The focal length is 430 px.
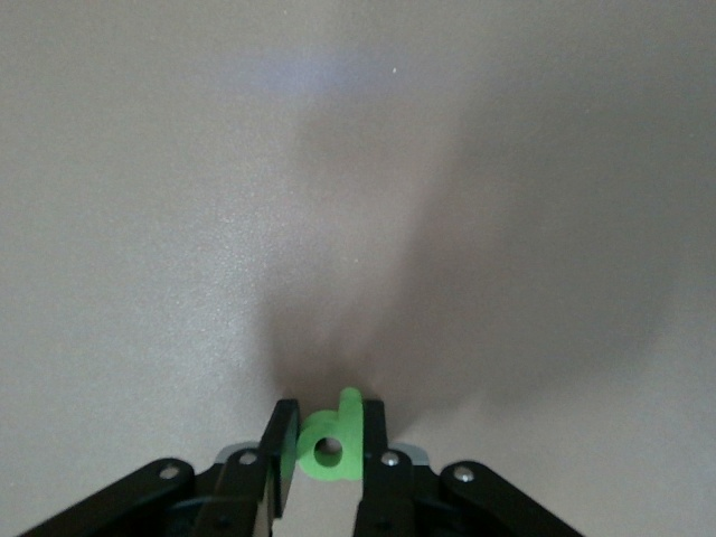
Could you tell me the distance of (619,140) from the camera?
136 millimetres

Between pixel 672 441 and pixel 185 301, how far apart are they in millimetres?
182

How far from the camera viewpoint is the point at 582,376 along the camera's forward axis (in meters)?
0.151

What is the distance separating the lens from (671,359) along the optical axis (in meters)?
0.148

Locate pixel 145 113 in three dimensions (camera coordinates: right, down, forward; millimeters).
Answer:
(-71, -52, 143)

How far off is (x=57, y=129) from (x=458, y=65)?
0.135 m

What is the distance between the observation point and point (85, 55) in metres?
0.141

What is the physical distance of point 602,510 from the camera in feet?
0.527

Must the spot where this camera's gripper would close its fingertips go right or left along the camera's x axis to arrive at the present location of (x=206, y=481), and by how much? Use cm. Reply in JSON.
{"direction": "left", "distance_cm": 3.1}

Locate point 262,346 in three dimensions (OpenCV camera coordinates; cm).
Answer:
(-3.5, 2.7, 15.6)

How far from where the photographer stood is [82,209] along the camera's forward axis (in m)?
0.150

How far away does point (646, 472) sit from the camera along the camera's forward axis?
15.7 cm

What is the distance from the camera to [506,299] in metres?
0.148

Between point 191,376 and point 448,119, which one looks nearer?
point 448,119

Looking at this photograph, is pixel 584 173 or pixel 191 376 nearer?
pixel 584 173

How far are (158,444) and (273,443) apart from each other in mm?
66

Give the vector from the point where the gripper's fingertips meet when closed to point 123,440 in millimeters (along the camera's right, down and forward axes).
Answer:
(-81, 6, 3)

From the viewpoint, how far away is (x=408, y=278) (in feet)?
0.486

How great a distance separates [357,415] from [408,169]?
85mm

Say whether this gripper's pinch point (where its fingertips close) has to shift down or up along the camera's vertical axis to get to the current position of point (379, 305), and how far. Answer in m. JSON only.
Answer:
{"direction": "up", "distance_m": 0.047}

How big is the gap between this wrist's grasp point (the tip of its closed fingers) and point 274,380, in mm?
29

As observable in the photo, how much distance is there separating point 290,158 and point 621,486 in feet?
0.550

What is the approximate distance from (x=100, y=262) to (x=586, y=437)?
0.611 feet

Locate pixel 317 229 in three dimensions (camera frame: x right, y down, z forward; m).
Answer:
(-0.015, -0.014, 0.147)
